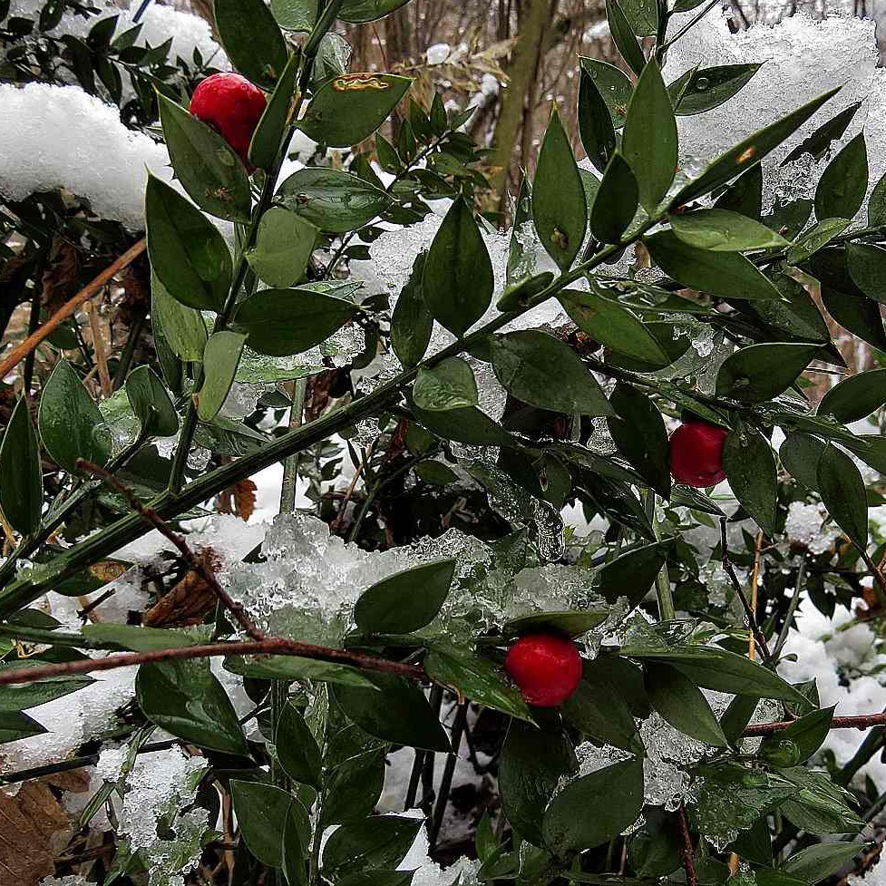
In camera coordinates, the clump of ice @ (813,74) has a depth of 17 cm.
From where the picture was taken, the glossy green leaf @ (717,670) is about 15 cm away.
